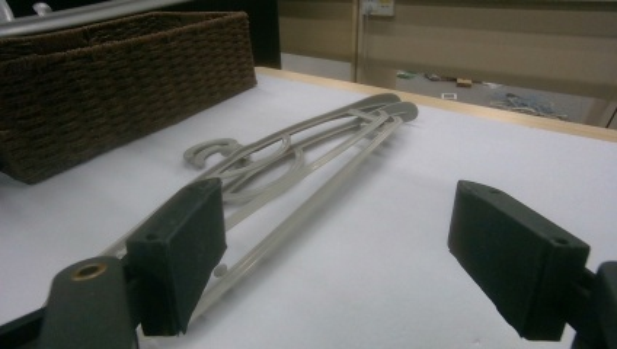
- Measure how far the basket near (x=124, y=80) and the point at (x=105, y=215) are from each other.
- approx. 7.3 in
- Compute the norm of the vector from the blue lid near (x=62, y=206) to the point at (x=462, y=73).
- I don't see a blue lid.
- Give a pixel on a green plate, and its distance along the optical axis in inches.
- This photo doesn't show any green plate.
